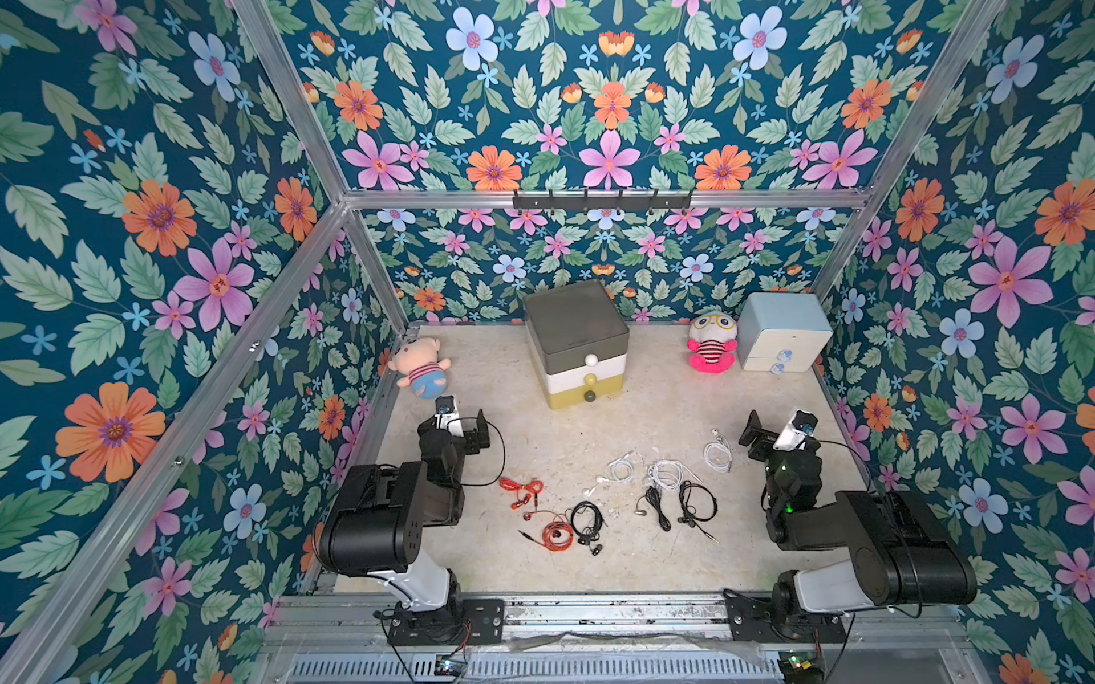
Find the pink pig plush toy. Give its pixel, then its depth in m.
(416, 358), 1.059 m
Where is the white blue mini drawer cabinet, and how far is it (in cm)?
(767, 333), 100.5 cm
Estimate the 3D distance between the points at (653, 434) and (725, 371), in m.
0.27
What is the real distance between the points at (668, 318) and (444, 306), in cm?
66.5
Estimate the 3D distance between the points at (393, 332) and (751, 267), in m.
1.04
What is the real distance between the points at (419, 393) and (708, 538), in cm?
72.7
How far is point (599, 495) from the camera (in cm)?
90.5
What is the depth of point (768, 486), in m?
0.77
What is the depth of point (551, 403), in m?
1.03
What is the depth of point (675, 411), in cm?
104.9
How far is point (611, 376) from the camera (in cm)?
101.8
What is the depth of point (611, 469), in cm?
93.3
